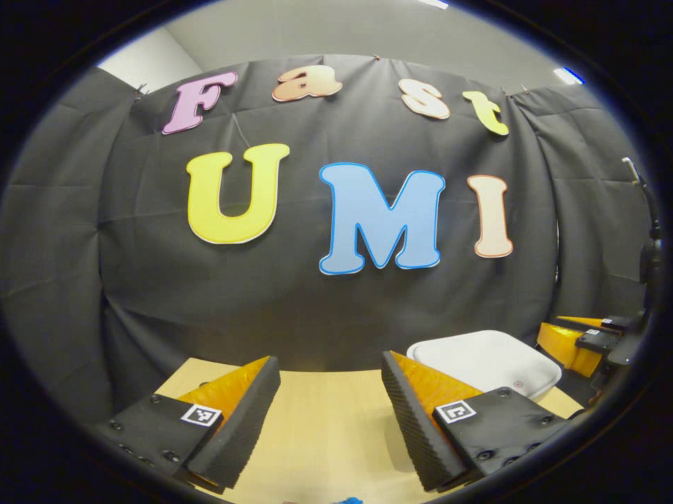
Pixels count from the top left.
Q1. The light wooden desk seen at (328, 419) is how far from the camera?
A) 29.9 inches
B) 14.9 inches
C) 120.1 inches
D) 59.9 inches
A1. B)

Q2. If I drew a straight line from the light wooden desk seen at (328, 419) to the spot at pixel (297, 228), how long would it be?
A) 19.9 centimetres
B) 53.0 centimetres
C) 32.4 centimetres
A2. B)

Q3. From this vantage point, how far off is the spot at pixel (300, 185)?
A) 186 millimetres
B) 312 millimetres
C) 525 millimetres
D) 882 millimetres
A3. C)

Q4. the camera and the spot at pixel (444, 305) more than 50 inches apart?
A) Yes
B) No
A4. B)

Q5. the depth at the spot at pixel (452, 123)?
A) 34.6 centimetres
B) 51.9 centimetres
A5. B)

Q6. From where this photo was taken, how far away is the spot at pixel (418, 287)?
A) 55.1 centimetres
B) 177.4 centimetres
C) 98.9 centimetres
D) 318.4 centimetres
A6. A)

